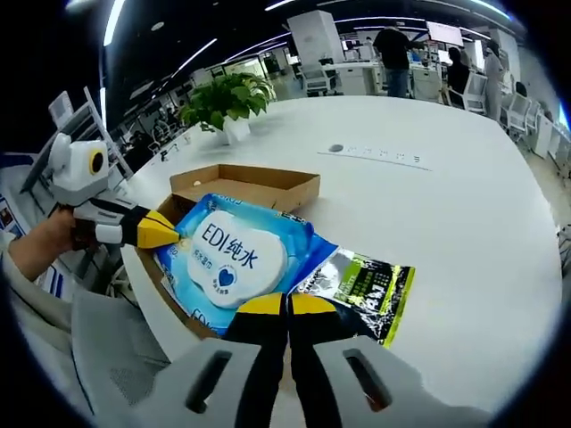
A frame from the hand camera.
**I want to know how far the point at (209, 258) is from the point at (359, 200). I need it in inches. Leave out the unit.**
10.7

**What is the distance between the camera and the point at (359, 200)? I need it in inches. Leave out the unit.**
12.7

**Given the point at (344, 202) and the point at (240, 281), return the one farther from the camera.**
point at (344, 202)

**How far does the camera sit from the point at (209, 258)? I need it in inches. Leave out the unit.**
5.9

**Give me the depth of the point at (196, 75). I need it in inches. Leave out the unit.**
184.2

**Depth check: which is nearer the camera, the point at (175, 73) or the point at (281, 227)?**
point at (281, 227)

**Find the real distance, not the image one, between the point at (196, 75) and the point at (281, 227). I need it in inches. Leave out the unit.**
284.0

**Measure the straight-line distance from the point at (344, 202) to the point at (240, 281). I need it in inches. Leave out the unit.**
10.0

